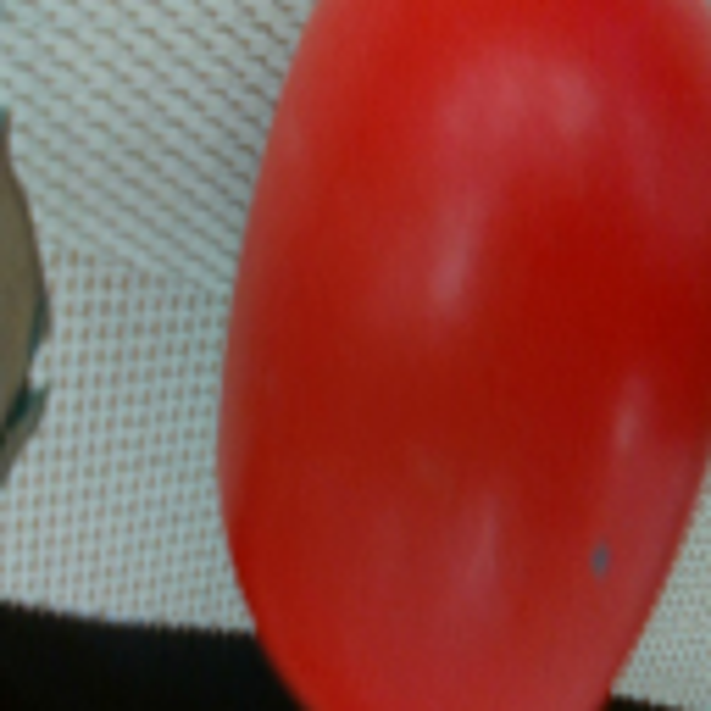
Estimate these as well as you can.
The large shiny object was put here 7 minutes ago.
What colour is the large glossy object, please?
The large glossy object is red.

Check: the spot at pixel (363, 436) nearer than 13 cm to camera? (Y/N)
Y

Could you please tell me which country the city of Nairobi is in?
Kenya

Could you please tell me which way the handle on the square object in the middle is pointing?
It's rounded, with no visible handle.

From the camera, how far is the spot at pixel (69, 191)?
about 8.5 cm

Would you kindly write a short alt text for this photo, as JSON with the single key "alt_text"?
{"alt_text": "Close-up of a smooth, shiny, rounded object on a pale, dotted, mesh-like surface"}

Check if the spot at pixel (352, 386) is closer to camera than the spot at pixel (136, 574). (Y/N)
Y

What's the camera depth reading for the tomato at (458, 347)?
about 5.0 cm

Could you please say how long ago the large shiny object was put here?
7 minutes ago

